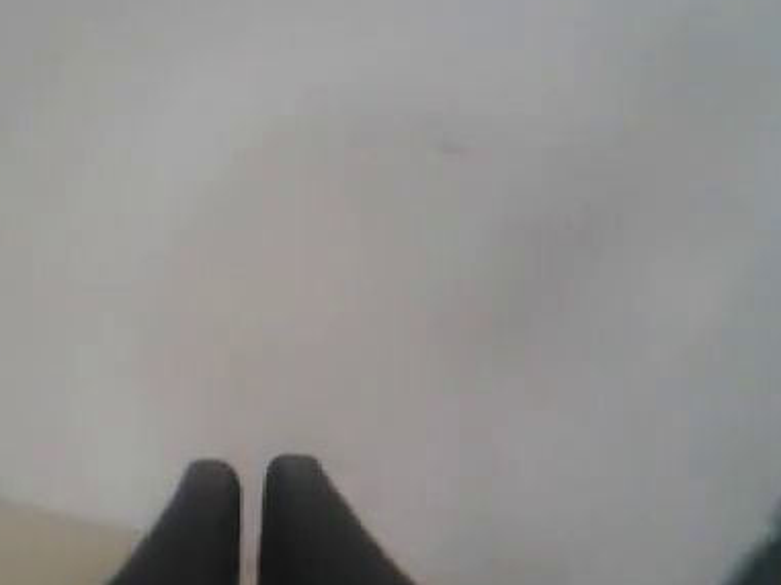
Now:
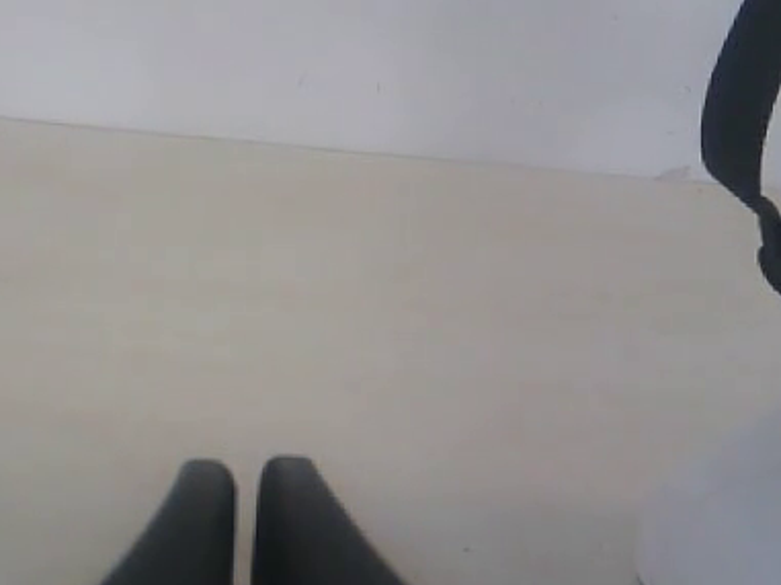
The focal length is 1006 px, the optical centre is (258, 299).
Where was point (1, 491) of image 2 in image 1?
out of view
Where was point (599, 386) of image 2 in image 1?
out of view
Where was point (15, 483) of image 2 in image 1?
out of view
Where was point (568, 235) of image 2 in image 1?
out of view
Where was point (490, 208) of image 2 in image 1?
out of view
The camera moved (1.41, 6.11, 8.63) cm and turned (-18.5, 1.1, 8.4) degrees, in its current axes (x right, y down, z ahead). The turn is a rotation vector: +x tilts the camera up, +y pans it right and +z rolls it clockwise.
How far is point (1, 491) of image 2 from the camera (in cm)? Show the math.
Same point in image 1: out of view, so can't triangulate
Depth by eye ~ 39.6 cm
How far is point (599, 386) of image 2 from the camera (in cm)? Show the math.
Same point in image 1: out of view, so can't triangulate
Depth by eye ~ 50.7 cm
